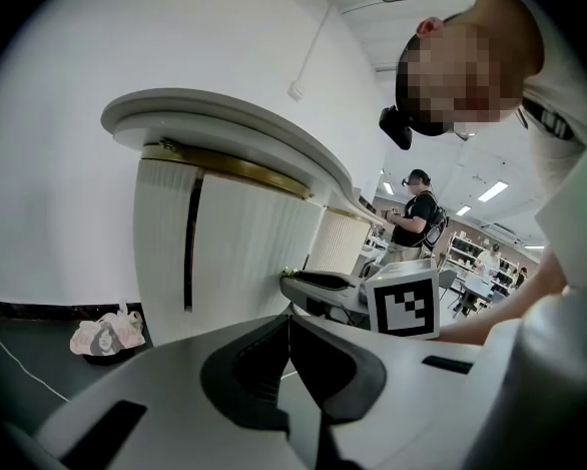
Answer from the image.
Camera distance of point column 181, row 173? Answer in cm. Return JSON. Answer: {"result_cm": 15.5}
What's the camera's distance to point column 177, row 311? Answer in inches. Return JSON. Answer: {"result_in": 8.0}
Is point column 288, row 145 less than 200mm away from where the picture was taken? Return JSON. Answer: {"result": true}
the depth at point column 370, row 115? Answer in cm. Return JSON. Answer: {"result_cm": 135.9}
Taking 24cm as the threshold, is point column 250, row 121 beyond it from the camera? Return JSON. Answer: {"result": false}
